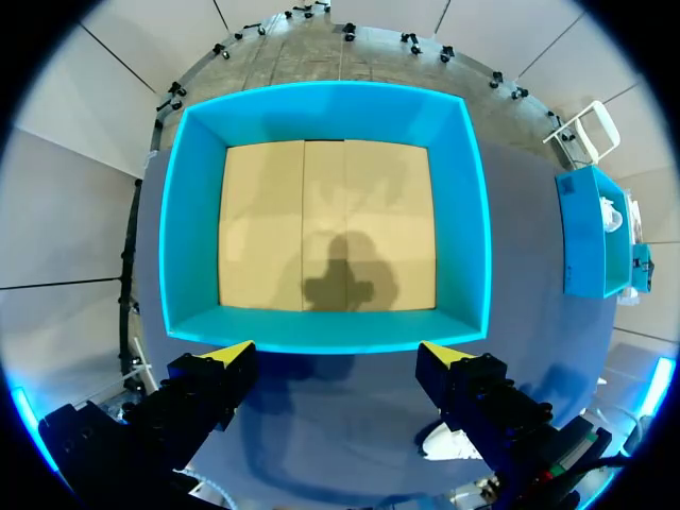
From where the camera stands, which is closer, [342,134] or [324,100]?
[324,100]

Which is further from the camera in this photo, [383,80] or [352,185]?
[383,80]

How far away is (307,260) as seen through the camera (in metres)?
0.338

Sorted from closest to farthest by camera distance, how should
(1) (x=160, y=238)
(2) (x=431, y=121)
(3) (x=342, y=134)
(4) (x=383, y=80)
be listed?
(1) (x=160, y=238) → (2) (x=431, y=121) → (3) (x=342, y=134) → (4) (x=383, y=80)

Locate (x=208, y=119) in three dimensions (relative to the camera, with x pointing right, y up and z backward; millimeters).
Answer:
(-187, 203, -237)

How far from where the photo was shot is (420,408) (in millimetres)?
344

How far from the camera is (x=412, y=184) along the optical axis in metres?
0.337

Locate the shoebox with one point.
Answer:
[191, 214]

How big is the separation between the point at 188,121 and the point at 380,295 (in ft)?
1.257

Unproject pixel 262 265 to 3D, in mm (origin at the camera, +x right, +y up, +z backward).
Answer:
(-118, -8, -338)

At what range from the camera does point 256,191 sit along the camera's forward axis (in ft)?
1.104

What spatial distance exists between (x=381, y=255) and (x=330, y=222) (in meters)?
0.092

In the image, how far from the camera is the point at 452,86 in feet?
3.688

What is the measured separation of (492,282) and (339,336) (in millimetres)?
308

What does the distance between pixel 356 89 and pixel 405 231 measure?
21.9 centimetres

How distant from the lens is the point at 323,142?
1.103ft

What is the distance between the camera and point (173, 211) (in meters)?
0.218

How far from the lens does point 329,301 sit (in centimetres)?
33.8
